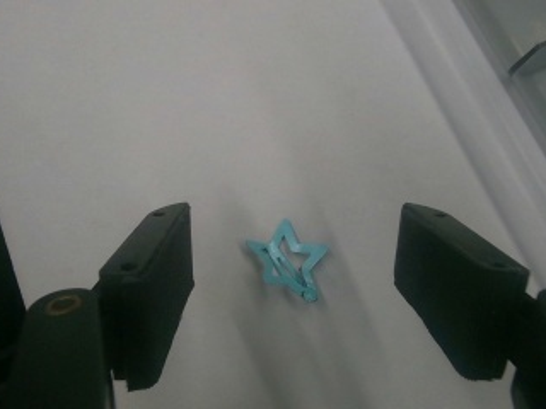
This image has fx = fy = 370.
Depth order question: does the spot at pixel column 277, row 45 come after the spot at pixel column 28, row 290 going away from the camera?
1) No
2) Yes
2) Yes
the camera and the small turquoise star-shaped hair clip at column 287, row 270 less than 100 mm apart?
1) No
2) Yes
1) No
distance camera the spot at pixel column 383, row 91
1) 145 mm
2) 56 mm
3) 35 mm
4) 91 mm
1) 145 mm
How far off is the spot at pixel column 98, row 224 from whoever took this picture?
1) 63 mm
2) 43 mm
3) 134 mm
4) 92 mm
3) 134 mm
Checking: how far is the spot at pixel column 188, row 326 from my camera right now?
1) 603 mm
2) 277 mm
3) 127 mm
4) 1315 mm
3) 127 mm
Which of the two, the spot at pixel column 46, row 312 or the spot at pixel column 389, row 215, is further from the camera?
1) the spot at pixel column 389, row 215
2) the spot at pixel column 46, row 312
1) the spot at pixel column 389, row 215
